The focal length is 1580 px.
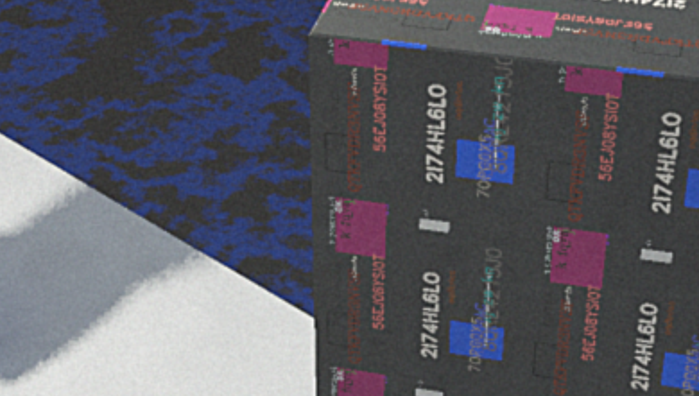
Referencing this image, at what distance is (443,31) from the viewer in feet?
1.572

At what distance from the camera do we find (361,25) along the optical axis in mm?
482

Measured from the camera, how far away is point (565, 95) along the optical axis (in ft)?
1.536

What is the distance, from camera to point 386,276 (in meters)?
0.522

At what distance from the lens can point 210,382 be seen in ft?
2.693

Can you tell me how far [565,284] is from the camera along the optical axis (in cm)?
50.6

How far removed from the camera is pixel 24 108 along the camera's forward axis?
271.8 cm
